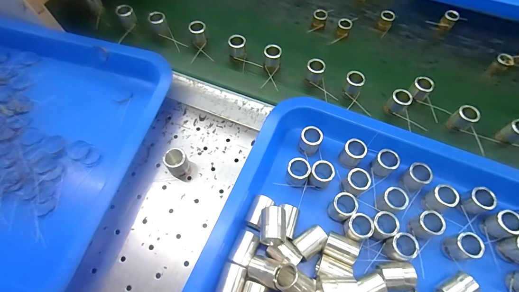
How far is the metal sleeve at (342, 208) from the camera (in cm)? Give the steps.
Opposite edges: (330, 217), (354, 196)
True span ≈ 3.2 cm
Span in the image = √((354 - 330)² + (217 - 196)²) = 32 px
Focal length ≈ 290 px
Depth = focal length · true span / span in the image = 290 · 3.2 / 32 = 29.0 cm
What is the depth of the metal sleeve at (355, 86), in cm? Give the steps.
Opposite edges: (357, 71), (351, 98)
True span ≈ 3.6 cm
Span in the image = √((357 - 351)² + (98 - 71)²) = 28 px
Depth = focal length · true span / span in the image = 290 · 3.6 / 28 = 37.3 cm
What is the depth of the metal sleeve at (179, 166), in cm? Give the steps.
Opposite edges: (167, 150), (191, 179)
True span ≈ 4.0 cm
Span in the image = √((191 - 167)² + (179 - 150)²) = 38 px
Depth = focal length · true span / span in the image = 290 · 4.0 / 38 = 30.5 cm
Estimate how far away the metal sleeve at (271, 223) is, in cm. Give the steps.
Opposite edges: (272, 205), (273, 245)
True span ≈ 3.7 cm
Span in the image = √((273 - 272)² + (245 - 205)²) = 40 px
Depth = focal length · true span / span in the image = 290 · 3.7 / 40 = 26.8 cm
